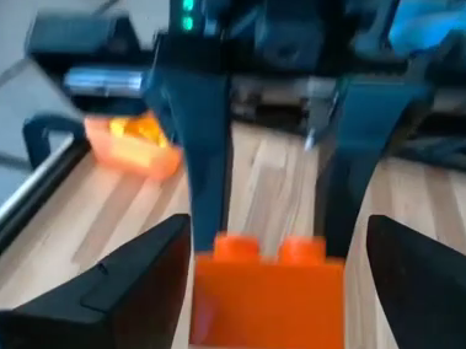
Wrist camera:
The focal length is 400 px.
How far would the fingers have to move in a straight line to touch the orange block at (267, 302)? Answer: The straight-line distance between the gripper tips and the orange block at (267, 302) is 1.0 in.
